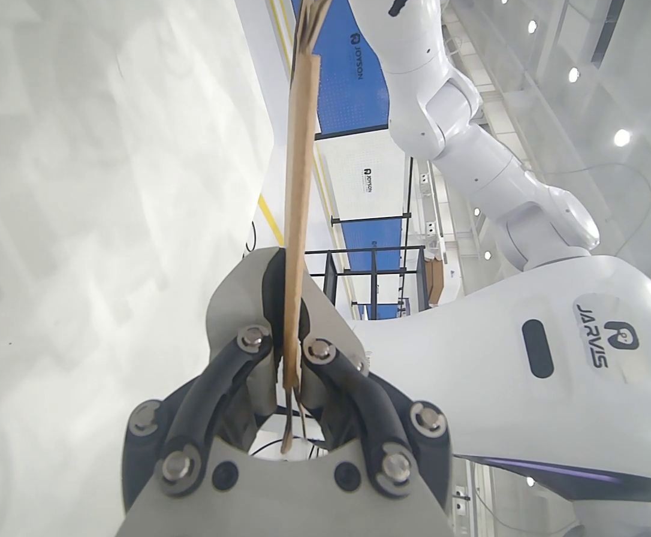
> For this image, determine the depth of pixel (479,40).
~519.9 centimetres
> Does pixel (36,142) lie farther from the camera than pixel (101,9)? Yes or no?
no
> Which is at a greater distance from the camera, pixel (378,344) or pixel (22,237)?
pixel (378,344)
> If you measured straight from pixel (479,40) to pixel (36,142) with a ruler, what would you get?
~703.9 centimetres
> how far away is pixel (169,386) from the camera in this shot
~28.7 centimetres
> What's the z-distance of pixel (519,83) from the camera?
~482.2 centimetres
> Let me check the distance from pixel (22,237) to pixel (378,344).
~43.4 centimetres
